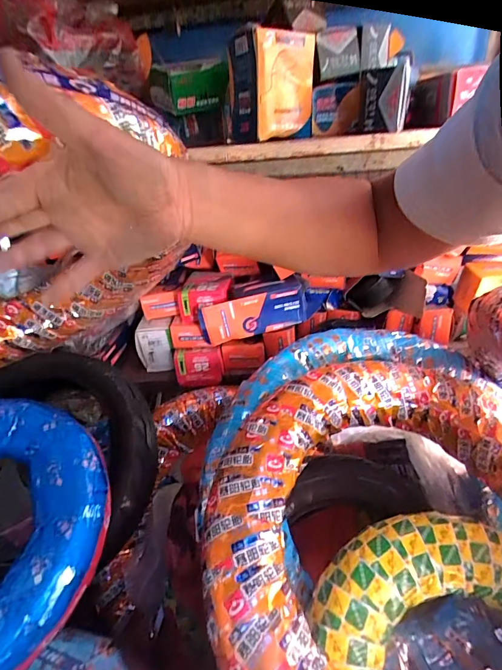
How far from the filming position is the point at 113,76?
0.543m

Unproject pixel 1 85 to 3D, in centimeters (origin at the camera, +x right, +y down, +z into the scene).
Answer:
(-14.1, -14.1, 21.2)

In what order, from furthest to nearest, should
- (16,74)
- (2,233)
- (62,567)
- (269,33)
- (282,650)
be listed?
1. (269,33)
2. (62,567)
3. (282,650)
4. (2,233)
5. (16,74)

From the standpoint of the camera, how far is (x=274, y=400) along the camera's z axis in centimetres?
48.4

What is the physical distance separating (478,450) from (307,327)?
33.3cm

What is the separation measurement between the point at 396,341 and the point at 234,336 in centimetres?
26.5

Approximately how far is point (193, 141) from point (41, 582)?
0.652 metres

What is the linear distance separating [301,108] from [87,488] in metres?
0.556

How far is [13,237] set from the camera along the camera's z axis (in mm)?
274

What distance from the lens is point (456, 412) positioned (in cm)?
46.9

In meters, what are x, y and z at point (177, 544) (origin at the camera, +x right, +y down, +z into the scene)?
(-0.110, 0.314, 0.563)

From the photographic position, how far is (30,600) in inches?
14.83

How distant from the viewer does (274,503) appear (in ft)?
1.299

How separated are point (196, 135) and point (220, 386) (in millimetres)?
430

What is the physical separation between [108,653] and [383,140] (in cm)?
68.7

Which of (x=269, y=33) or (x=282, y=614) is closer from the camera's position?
(x=282, y=614)

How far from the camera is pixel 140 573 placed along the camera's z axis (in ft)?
1.903

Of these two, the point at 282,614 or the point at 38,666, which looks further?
the point at 38,666

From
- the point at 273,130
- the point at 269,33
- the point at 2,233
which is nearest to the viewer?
the point at 2,233

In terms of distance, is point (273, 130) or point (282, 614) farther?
point (273, 130)

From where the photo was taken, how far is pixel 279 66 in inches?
18.12

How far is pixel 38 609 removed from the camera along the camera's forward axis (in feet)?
1.227

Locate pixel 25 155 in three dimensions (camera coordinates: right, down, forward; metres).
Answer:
(-0.142, -0.113, 0.237)
